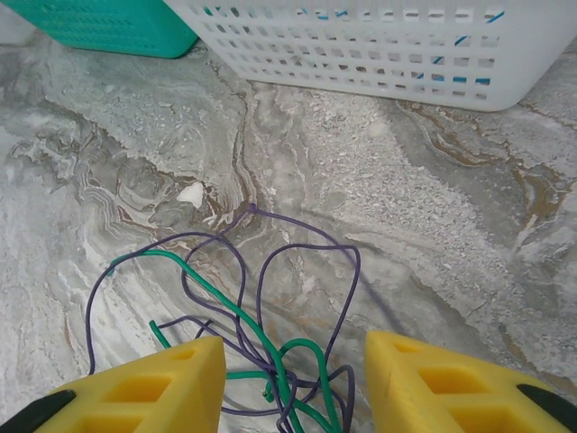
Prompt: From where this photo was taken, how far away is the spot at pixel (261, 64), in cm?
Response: 23.4 centimeters.

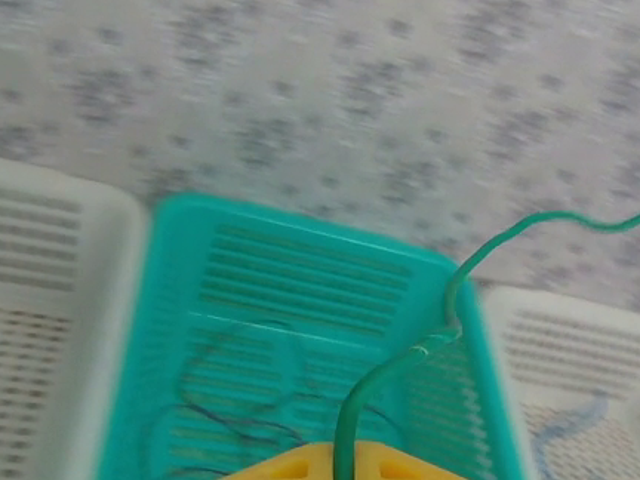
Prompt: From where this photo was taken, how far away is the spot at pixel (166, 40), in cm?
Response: 37.8 centimeters.

